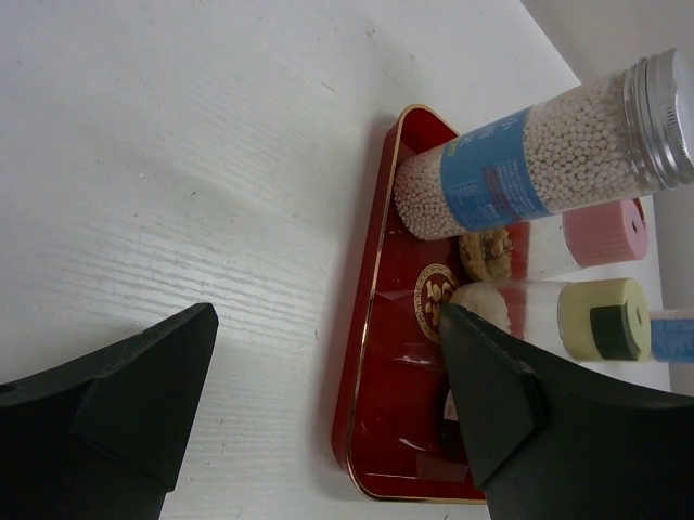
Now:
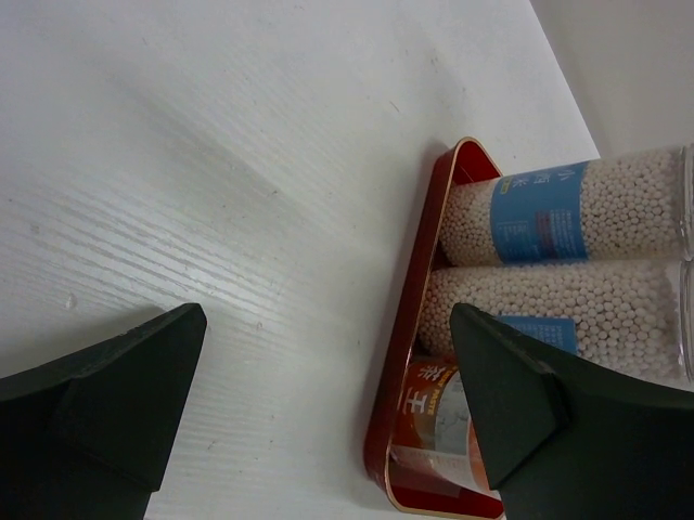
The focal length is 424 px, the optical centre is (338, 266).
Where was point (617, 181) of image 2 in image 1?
[558, 120]
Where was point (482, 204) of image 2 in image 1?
[432, 170]
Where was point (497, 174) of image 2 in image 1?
[454, 135]
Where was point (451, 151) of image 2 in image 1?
[397, 122]
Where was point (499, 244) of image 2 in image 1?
[455, 209]
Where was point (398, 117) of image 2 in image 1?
[333, 96]
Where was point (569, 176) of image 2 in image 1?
[512, 124]
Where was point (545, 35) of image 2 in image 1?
out of view
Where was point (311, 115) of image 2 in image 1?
[226, 108]
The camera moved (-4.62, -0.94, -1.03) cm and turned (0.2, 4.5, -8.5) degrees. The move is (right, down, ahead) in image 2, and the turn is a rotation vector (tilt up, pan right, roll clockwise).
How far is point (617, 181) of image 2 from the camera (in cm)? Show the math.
In image 1: (558, 120)
Lens distortion: small
Corrected for the turn = (558, 120) rotated by (-0.2, -4.5, 8.5) degrees = (535, 158)
Disparity in x = 535 - 617 = -82 px
Pixels from centre = 535 - 338 = 197 px
Depth = (focal length · move right - pixels from centre · move ahead) / disparity = (424 · (-4.62) - 197 · (-1.03)) / (-82) = (-1958.88 - (-202.91)) / (-82) = -1755.97 / (-82) = 21.4 cm
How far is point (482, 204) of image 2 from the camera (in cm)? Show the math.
In image 1: (432, 170)
Lens distortion: small
Corrected for the turn = (432, 170) rotated by (-0.2, -4.5, 8.5) degrees = (410, 185)
Disparity in x = 410 - 482 = -72 px
Pixels from centre = 410 - 338 = 72 px
Depth = (focal length · move right - pixels from centre · move ahead) / disparity = (424 · (-4.62) - 72 · (-1.03)) / (-72) = (-1958.88 - (-74.16)) / (-72) = -1884.72 / (-72) = 26.2 cm
